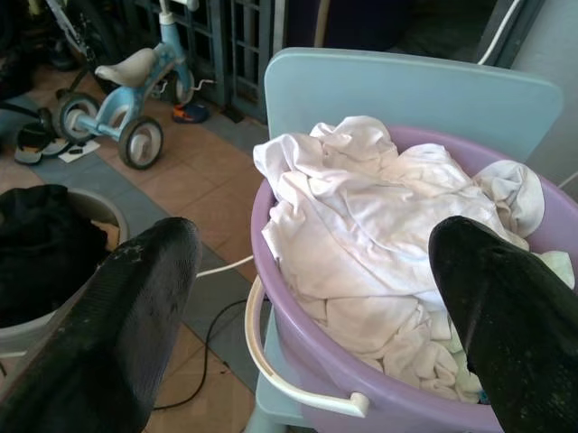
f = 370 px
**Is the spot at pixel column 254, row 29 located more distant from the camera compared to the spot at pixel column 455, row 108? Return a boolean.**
True

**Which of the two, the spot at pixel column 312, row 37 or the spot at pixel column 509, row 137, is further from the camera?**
spot at pixel column 312, row 37

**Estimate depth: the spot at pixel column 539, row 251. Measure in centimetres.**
39.3

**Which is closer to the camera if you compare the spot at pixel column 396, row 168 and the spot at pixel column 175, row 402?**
spot at pixel column 396, row 168

